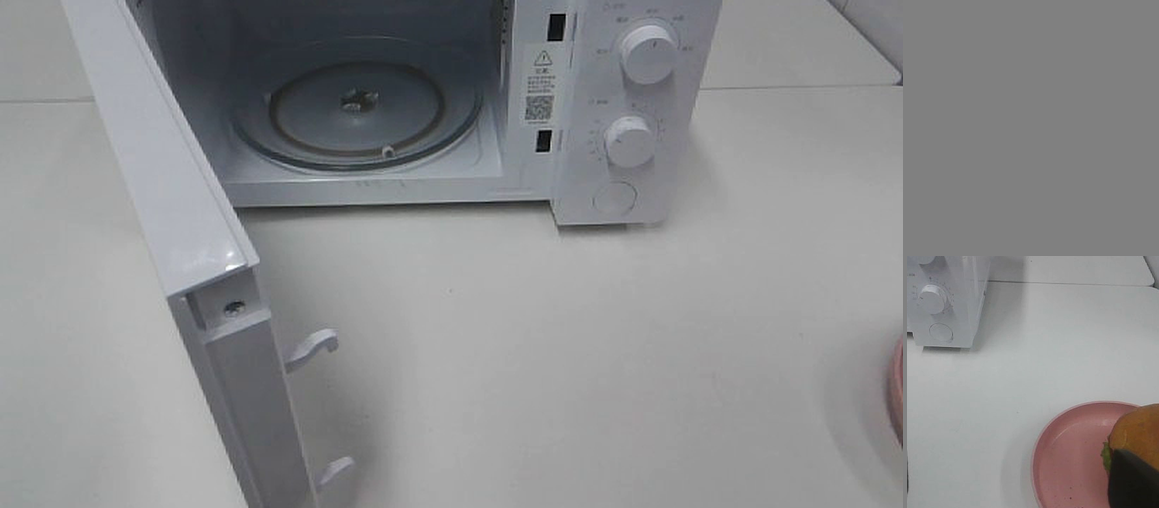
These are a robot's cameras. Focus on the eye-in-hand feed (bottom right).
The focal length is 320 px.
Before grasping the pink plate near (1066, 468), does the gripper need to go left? No
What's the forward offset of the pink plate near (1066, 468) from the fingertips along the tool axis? Roughly 21.9 cm ahead of the tips.
